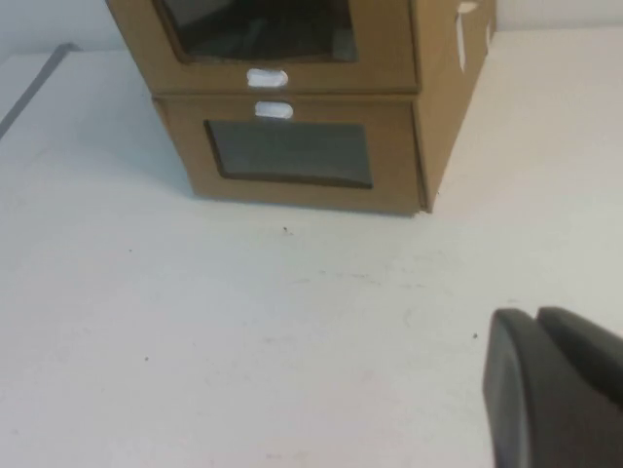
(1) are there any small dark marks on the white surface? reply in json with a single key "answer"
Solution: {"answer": "yes"}
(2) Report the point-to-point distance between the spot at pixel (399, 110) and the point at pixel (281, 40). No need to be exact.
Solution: 0.11 metres
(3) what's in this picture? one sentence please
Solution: a brown box-like unit with dark window panels and pale oval handle cutouts sits at the back of a white, slightly marked surface, with a dark gripper poking in at the lower right.
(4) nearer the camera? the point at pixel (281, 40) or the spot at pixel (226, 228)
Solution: The point at pixel (281, 40)
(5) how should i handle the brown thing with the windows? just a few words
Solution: hold by its sides, avoid pressing the windows
